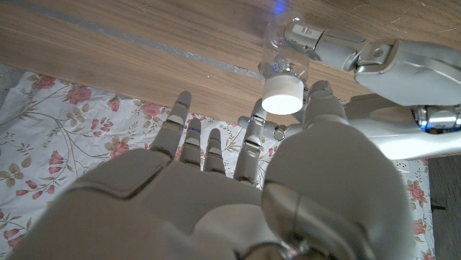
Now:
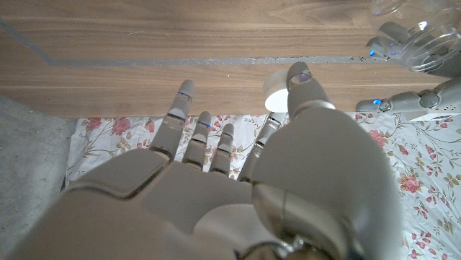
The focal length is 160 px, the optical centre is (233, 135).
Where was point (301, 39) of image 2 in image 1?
hidden
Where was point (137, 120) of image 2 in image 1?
[100, 94]
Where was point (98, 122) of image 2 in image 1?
[50, 82]
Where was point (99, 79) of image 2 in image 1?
[55, 33]
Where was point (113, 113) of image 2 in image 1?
[72, 77]
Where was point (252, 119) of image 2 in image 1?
[227, 127]
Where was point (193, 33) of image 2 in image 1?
[174, 19]
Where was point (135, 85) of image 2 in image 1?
[101, 54]
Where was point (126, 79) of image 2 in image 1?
[90, 44]
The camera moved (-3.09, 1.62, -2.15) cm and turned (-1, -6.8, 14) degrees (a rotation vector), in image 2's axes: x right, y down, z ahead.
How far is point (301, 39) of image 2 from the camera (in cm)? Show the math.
Match in image 1: hidden, so can't triangulate
Estimated depth ~ 30.9 cm
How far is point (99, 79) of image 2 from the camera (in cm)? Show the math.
Match in image 1: (55, 33)
Lens distortion: small, but non-square pixels can throw off triangulation
Estimated depth ~ 37.7 cm
